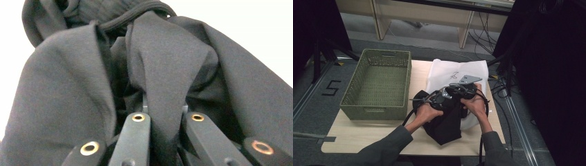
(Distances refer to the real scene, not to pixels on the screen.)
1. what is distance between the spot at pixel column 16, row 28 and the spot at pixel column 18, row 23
0.4 inches
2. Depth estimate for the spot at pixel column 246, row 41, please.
9.2 inches
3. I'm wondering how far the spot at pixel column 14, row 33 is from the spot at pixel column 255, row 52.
14.6 inches
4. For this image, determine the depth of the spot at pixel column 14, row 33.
9.0 inches
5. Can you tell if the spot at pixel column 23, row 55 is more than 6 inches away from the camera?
yes
